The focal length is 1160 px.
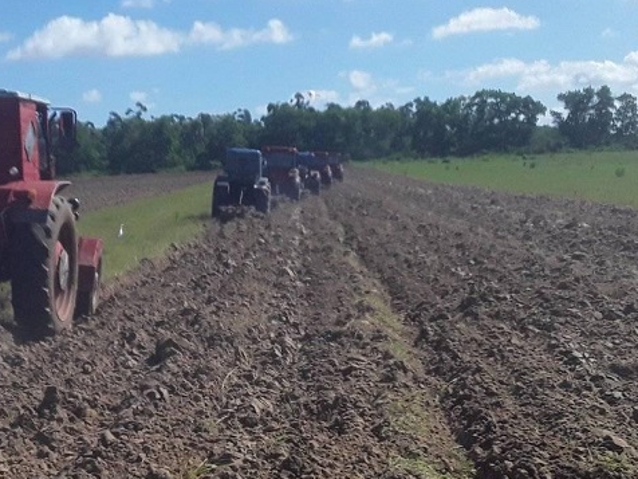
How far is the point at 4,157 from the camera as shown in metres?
10.9

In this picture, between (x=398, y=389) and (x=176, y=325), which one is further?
(x=176, y=325)

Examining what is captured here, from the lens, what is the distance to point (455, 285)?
15382mm

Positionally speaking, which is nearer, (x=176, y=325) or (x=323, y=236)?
(x=176, y=325)

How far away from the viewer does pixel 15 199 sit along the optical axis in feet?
34.7

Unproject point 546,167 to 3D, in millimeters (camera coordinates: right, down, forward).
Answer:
(15317, -4979, 81383)

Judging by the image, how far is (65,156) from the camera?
493 inches

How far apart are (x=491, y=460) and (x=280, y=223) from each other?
2137cm

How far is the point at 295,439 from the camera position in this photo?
24.1ft

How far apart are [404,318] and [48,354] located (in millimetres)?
4398

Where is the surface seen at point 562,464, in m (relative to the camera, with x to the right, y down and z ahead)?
(1.33, 1.24, 6.74)

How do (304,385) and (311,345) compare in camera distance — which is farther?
(311,345)

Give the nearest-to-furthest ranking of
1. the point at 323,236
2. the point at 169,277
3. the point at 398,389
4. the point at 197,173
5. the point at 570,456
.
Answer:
the point at 570,456 → the point at 398,389 → the point at 169,277 → the point at 323,236 → the point at 197,173

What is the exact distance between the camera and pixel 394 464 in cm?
680

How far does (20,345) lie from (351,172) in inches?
2649

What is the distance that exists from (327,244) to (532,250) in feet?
12.9

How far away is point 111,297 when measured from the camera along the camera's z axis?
48.0 feet

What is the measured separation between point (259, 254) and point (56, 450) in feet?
43.2

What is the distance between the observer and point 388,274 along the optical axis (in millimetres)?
17092

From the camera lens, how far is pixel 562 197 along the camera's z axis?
43008 mm

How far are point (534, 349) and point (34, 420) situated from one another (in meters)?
4.64

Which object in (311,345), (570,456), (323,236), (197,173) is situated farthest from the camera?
(197,173)

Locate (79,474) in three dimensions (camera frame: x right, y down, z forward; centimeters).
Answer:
(-130, 128, 632)
